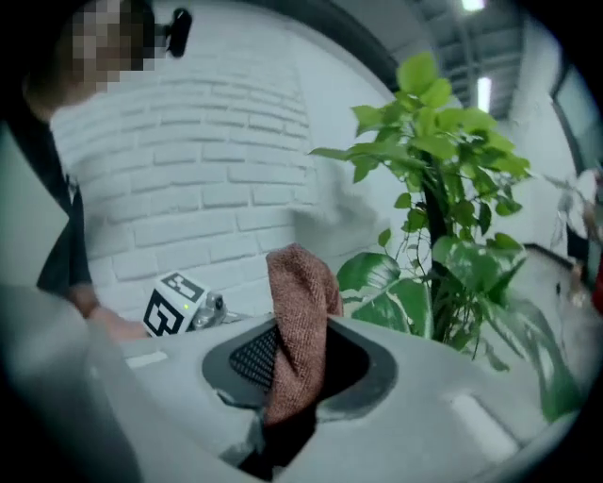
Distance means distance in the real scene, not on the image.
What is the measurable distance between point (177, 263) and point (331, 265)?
462mm

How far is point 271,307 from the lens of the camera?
1.255ft

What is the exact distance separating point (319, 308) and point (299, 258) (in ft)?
0.12

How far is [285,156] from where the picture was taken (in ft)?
1.36

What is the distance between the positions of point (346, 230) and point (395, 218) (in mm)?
515

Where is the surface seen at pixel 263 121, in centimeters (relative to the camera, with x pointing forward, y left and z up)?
(37.4, 12.8, 39.4)

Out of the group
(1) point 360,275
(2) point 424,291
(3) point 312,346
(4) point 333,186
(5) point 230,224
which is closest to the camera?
(3) point 312,346

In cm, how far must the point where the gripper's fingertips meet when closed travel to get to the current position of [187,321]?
11.4

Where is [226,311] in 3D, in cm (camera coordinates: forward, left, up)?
(19.9, 12.2, -11.1)

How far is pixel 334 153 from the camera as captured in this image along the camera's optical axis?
1.065 feet

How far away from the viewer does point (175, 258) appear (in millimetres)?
260

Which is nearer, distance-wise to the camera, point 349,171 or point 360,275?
point 360,275

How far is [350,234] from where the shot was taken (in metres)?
0.57

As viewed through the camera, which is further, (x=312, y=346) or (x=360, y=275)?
(x=360, y=275)

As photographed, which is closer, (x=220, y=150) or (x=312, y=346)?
(x=312, y=346)

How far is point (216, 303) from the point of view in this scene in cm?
17.3

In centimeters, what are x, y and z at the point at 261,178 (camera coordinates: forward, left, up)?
(37.6, 11.7, 18.0)

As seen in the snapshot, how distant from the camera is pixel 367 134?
0.71 metres

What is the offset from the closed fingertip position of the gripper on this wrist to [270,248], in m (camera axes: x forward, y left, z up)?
(0.282, 0.081, 0.035)

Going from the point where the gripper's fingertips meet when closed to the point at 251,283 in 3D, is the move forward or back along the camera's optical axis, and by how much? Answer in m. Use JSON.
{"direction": "forward", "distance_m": 0.249}

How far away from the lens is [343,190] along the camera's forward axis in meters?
0.55

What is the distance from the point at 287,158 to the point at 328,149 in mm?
160

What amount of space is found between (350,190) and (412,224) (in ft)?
0.94

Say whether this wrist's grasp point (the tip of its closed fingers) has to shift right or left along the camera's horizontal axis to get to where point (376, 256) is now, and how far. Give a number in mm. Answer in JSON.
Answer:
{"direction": "right", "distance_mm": 168}

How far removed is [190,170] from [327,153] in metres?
0.35

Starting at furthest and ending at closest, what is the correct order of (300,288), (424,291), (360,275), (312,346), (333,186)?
1. (333,186)
2. (360,275)
3. (424,291)
4. (300,288)
5. (312,346)

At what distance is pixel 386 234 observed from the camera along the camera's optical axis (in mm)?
601
